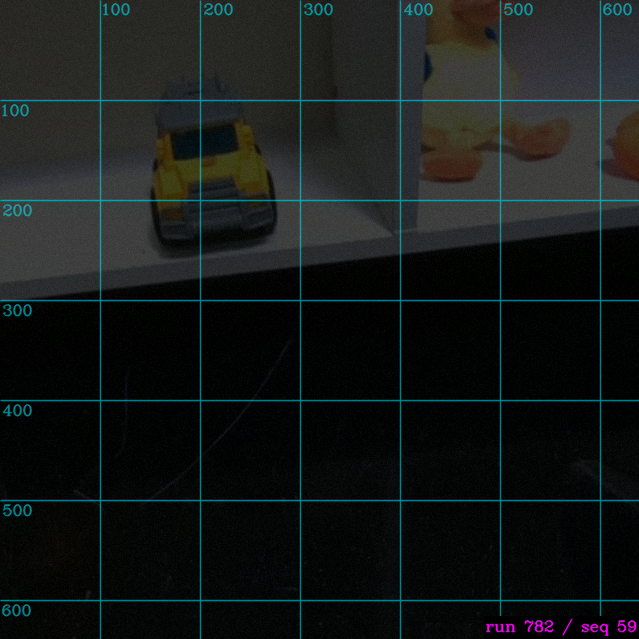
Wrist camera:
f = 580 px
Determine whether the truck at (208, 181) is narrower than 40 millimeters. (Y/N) N.
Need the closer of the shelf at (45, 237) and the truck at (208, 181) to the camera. The truck.
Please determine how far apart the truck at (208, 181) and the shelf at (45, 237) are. 114 millimeters.
